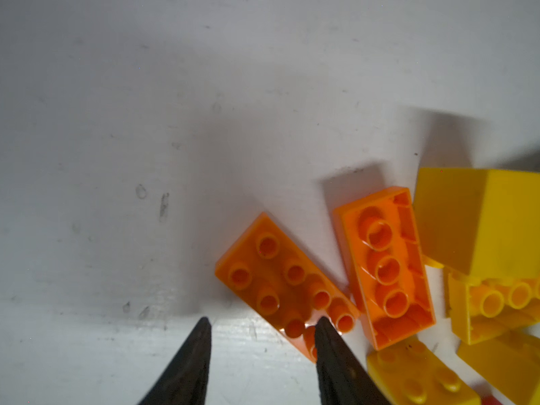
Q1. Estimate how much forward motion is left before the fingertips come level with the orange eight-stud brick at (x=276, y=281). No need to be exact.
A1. 1 centimetre

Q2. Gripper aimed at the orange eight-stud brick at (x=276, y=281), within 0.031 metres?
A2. Yes

